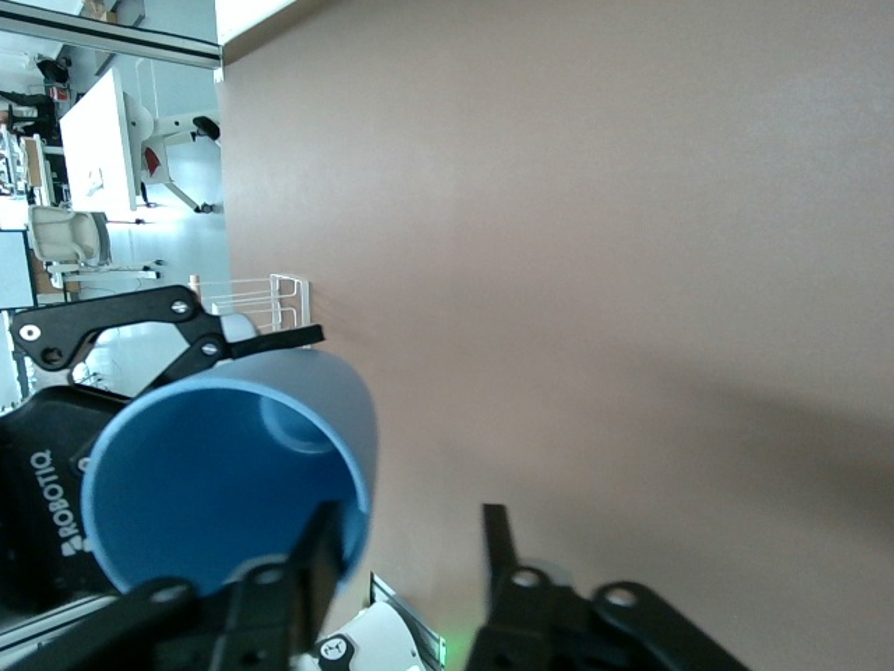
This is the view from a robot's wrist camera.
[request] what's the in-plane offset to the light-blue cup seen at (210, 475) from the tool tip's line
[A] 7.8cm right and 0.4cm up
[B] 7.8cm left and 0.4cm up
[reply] B
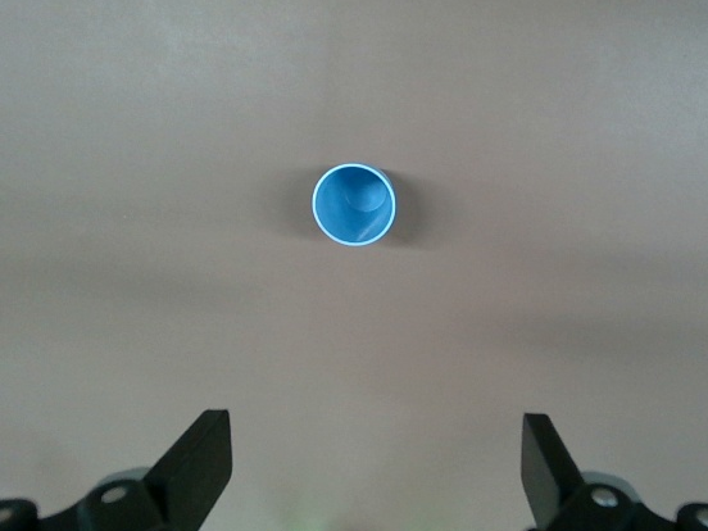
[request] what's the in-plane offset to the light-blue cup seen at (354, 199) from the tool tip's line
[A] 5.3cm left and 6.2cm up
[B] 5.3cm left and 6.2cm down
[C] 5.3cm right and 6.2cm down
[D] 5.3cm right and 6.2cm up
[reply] A
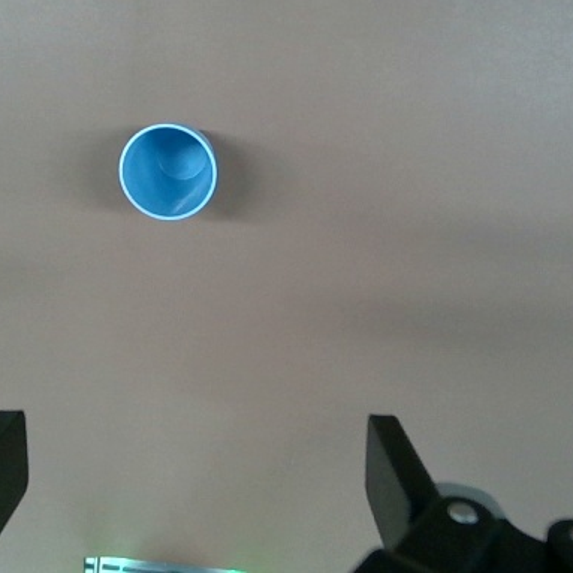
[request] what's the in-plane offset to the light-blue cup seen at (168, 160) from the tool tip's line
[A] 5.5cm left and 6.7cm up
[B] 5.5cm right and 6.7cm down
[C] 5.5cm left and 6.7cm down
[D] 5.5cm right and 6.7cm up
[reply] A
